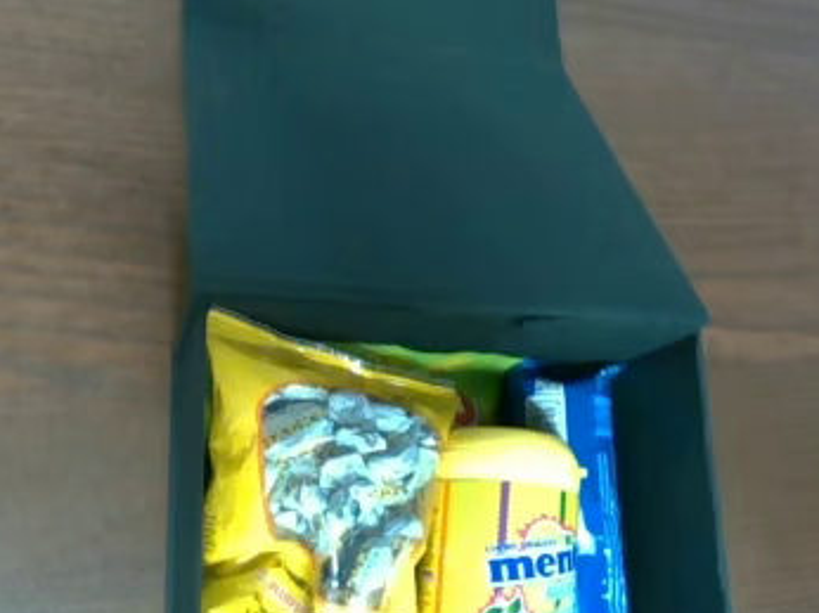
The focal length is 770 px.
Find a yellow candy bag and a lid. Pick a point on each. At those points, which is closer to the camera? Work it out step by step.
Yellow candy bag: at (330, 427), depth ≈ 25.9 cm
Lid: at (408, 183), depth ≈ 30.7 cm
Comparison: 25.9 < 30.7
Closer to the camera: yellow candy bag
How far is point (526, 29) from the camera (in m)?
0.41
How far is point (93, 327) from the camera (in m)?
0.32
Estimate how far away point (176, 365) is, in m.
0.31
